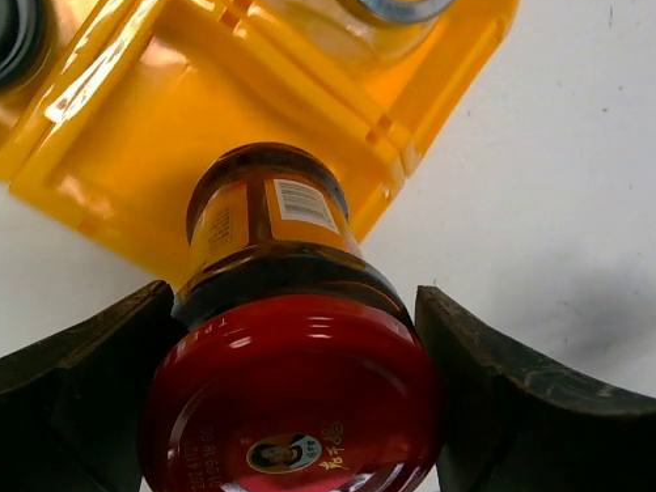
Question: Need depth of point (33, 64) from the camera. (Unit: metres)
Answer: 0.178 metres

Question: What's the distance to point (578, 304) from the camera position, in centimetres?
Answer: 44.9 centimetres

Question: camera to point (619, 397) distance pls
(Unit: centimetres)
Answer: 7.3 centimetres

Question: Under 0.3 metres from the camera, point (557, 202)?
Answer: nope

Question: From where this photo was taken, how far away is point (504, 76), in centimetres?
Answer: 36.7 centimetres

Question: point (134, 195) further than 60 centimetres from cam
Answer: nope

